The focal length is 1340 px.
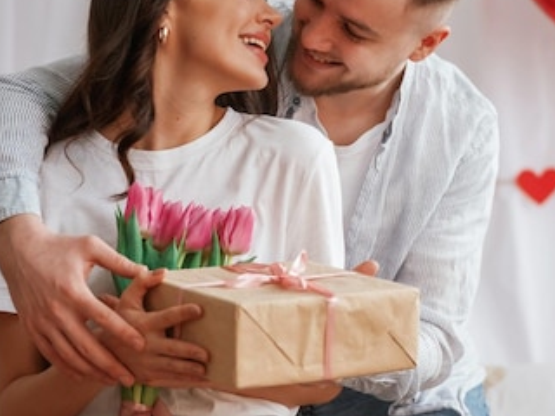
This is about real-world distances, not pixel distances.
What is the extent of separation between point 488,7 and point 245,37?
182 centimetres

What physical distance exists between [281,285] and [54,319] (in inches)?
10.5

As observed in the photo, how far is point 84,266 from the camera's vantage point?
1452 mm

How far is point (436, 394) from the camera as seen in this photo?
6.85 ft

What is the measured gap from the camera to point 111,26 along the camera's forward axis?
1750mm

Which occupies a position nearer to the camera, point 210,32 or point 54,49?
point 210,32

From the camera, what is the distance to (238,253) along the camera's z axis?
150cm

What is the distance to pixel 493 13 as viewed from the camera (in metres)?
3.42

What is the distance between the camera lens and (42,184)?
1.67 m

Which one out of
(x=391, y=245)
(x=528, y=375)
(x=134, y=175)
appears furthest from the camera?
(x=528, y=375)

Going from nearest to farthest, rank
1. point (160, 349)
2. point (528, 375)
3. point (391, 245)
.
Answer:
point (160, 349)
point (391, 245)
point (528, 375)

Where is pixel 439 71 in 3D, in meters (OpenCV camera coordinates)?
(0.28, -0.23, 2.27)

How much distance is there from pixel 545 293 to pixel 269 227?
1.96 metres

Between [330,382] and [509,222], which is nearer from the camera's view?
[330,382]

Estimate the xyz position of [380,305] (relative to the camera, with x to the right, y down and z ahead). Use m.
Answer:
(0.10, 0.10, 1.34)

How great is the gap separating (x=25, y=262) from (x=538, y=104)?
2.18 meters

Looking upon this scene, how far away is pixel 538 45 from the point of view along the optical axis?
3.41 m

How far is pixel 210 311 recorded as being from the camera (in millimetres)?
1308

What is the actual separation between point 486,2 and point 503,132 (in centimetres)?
34

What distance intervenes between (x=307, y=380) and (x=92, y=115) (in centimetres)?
56

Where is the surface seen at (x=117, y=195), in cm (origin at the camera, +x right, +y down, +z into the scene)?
(-19, -2, 163)

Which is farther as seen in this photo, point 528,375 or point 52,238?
point 528,375

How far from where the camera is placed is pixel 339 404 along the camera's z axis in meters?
2.12
